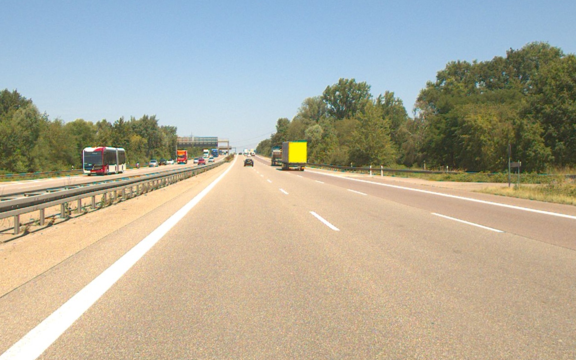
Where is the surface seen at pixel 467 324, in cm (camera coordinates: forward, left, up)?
(715, -172, -131)

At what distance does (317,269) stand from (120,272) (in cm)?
277

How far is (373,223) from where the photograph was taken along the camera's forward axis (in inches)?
738

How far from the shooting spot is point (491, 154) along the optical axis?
254 feet

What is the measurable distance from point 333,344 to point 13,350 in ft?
8.57

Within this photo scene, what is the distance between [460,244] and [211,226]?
596 cm

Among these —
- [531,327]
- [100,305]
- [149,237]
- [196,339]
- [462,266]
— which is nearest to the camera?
[196,339]

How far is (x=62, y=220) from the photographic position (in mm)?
18580

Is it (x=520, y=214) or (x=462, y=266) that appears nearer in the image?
(x=462, y=266)

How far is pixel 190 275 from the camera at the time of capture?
992 cm

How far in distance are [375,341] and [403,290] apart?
2.58 metres

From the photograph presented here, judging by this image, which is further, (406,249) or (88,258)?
(406,249)

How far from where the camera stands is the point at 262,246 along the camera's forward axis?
43.4ft

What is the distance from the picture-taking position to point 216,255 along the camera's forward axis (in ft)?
39.1

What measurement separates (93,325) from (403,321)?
2935mm

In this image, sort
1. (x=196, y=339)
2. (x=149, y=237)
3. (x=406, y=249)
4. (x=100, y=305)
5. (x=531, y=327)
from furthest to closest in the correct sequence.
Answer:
(x=149, y=237)
(x=406, y=249)
(x=100, y=305)
(x=531, y=327)
(x=196, y=339)

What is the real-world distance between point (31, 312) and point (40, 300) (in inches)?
27.3

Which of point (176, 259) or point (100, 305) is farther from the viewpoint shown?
point (176, 259)

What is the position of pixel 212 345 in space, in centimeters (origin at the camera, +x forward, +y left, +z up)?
(607, 62, -130)

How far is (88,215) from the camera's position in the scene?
20098 millimetres

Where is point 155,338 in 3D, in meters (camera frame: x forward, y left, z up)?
(6.36, 1.14, -1.30)

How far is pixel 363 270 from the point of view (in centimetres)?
1043

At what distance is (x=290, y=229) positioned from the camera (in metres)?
16.7
